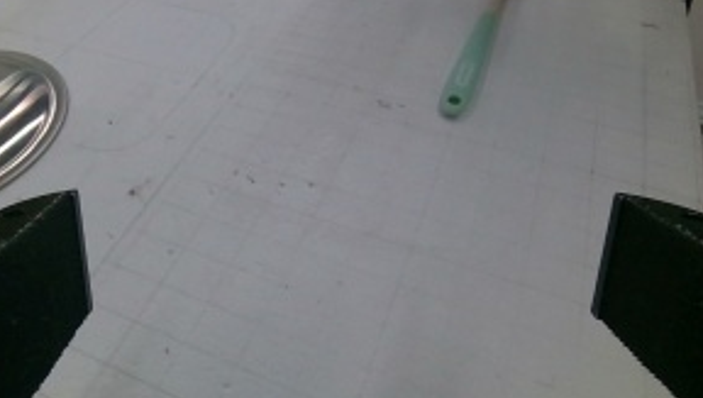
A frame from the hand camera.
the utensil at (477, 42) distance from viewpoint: 14 inches
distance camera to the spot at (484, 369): 8 inches
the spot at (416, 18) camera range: 14 inches
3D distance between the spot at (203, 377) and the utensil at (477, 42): 10 inches
